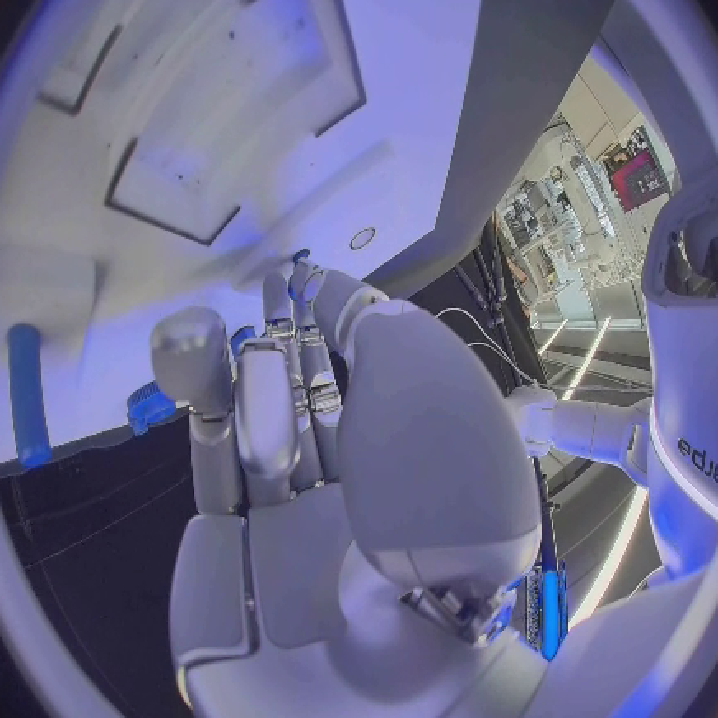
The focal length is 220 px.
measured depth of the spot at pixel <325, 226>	12 centimeters
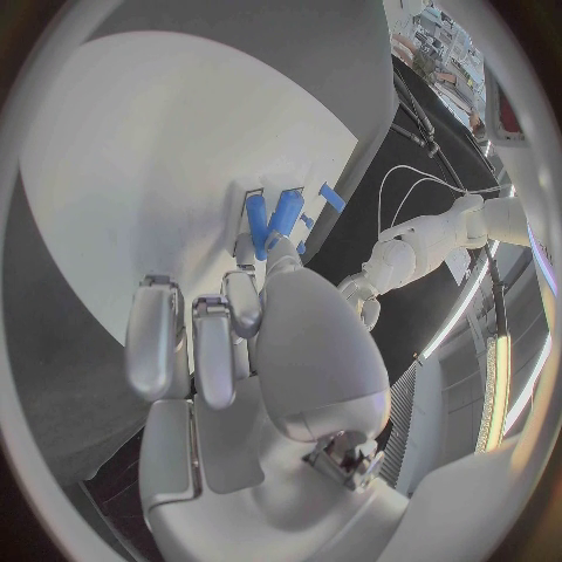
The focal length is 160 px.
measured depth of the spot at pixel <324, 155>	17 centimeters
